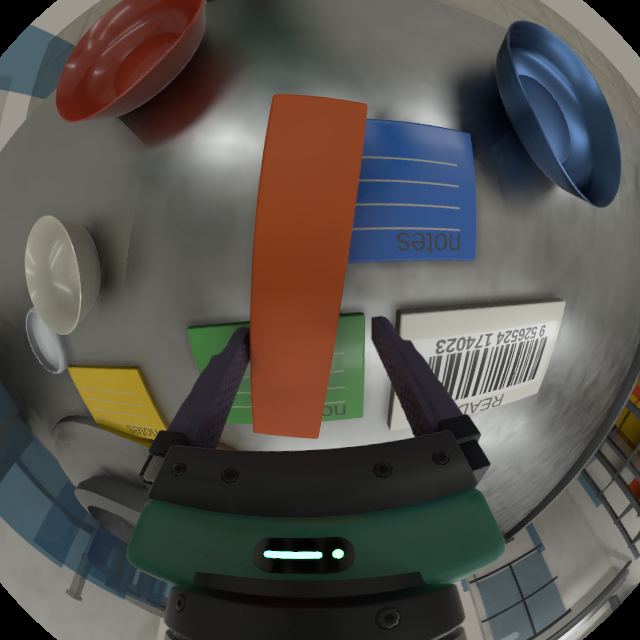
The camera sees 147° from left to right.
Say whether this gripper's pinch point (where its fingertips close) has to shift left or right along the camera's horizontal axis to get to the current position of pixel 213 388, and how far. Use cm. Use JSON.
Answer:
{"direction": "left", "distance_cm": 4.2}

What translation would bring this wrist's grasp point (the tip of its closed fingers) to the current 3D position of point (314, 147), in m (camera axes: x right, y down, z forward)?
(0.003, -0.094, -0.065)

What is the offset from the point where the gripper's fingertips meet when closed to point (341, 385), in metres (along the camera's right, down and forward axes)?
(0.025, 0.049, 0.047)

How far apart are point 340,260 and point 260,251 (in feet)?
0.136

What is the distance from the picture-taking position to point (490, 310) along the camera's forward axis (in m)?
0.186

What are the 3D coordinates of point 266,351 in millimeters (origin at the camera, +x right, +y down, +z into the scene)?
(-31, 19, 144)

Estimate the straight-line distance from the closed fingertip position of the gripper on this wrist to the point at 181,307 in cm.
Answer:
11.7

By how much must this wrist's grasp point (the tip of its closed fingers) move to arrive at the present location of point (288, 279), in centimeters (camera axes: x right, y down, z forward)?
(-1.1, -3.0, -4.0)

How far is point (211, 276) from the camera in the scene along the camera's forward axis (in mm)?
183

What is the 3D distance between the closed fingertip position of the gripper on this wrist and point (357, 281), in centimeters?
5.6

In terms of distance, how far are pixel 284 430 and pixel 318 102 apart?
207mm

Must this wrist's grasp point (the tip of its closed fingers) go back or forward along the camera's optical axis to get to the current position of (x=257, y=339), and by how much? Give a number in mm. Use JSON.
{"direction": "back", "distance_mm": 27}

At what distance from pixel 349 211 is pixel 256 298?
0.219 ft

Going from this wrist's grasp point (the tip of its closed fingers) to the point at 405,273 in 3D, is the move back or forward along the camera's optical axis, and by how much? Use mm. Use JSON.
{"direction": "forward", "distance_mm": 19}

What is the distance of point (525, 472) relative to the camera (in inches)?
13.99

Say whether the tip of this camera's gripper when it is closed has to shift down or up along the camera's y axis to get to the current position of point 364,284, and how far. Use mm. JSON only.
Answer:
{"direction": "up", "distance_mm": 36}

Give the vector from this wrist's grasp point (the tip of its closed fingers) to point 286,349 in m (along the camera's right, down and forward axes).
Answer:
(-0.014, 0.008, -0.024)

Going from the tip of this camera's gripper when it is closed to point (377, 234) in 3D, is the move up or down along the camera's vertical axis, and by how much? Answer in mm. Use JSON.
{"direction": "up", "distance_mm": 70}

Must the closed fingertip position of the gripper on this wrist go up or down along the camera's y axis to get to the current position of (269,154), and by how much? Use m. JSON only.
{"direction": "up", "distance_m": 0.091}

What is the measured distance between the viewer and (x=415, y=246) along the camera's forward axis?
171 mm
